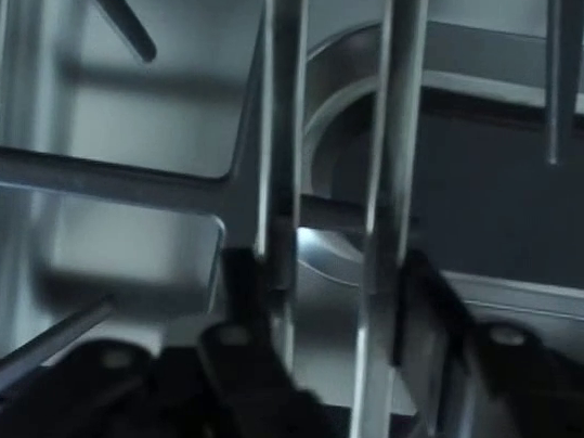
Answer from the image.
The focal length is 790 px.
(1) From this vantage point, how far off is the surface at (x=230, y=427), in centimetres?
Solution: 10cm
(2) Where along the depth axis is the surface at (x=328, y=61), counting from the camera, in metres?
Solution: 0.31m
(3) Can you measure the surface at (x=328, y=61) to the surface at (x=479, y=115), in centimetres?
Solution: 6cm
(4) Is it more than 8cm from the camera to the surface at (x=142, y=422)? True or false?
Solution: true
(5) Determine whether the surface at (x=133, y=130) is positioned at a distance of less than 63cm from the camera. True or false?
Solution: true
